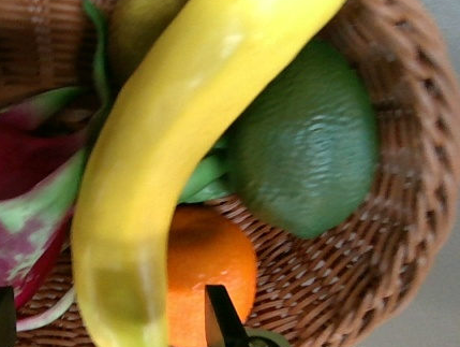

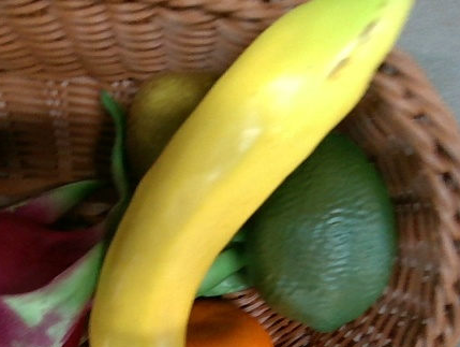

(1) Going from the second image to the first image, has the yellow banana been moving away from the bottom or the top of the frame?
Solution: The bottom
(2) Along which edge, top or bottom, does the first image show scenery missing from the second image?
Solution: Bottom
